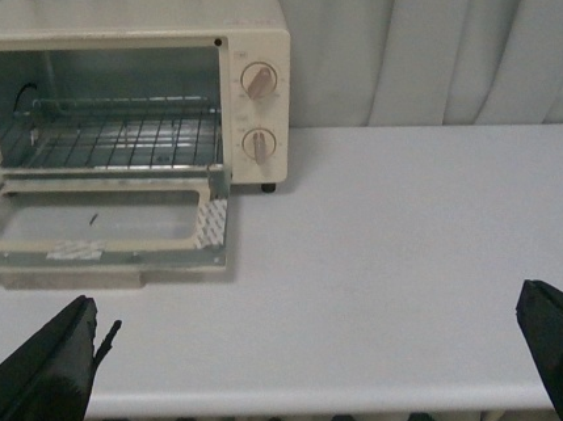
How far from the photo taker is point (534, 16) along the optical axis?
69.5cm

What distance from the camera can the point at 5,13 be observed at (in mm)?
555

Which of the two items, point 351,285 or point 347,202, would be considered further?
point 347,202

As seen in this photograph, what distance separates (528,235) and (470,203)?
8.3cm

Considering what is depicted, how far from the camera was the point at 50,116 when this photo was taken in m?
0.695

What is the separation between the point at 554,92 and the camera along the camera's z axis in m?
0.759

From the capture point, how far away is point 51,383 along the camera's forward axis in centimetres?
8.0

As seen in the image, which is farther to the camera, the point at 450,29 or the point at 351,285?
the point at 450,29

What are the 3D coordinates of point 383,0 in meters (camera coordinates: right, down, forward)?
(0.133, -0.275, 0.677)

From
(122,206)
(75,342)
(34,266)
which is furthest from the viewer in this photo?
(122,206)

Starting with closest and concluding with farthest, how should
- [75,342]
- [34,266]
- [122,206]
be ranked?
[75,342]
[34,266]
[122,206]

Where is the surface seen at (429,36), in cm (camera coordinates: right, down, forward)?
(19.8, -23.4, 69.9)

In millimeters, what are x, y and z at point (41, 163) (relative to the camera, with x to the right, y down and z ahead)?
(-290, -57, 609)

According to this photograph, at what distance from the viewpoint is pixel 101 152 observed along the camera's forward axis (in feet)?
2.074

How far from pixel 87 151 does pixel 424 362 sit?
45.4cm

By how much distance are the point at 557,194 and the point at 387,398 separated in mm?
416

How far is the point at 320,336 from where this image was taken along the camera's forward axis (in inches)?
17.66

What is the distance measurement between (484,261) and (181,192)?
1.106 feet

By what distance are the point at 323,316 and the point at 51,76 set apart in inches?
18.95

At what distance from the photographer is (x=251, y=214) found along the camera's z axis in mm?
603

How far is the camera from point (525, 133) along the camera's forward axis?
2.706 ft

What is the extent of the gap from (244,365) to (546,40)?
1.974ft

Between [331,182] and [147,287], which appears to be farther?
[331,182]
